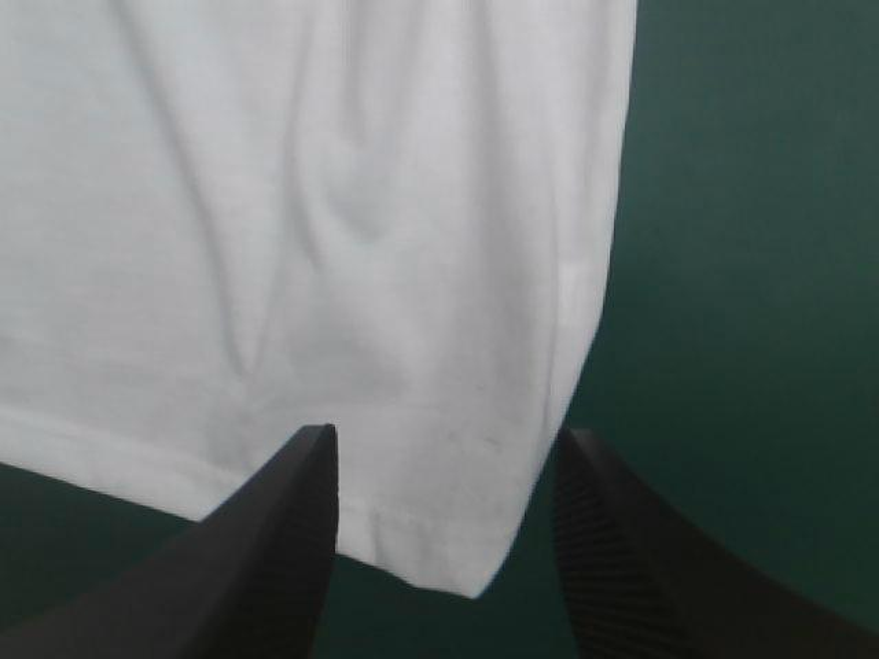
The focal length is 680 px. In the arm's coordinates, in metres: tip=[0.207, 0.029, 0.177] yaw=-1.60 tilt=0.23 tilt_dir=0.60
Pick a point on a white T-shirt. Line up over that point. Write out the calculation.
White T-shirt: pixel (291, 213)
Going straight down, the gripper lands at: (482, 343)
Gap right in the picture ≈ -0.061 m
Gap up in the picture ≈ 0.040 m
Picture right, in the arm's axes = (cos(yaw), sin(yaw)) = (cos(-1.60), sin(-1.60)) = (-0.029, -1.000)
Picture up, in the arm's axes = (-sin(yaw), cos(yaw)) = (1.000, -0.029)
Move = gap right × picture right + gap up × picture up = -0.061 × (-0.029, -1.000) + 0.040 × (1.000, -0.029) = (0.042, 0.060) m
New position = tip + move = (0.207, 0.029) + (0.042, 0.060) = (0.249, 0.089) m
Length of the move = √(0.042² + 0.060²) = 0.073 m
Already lined up (within 0.02 m)? 0.073 ≥ 0.02, so no
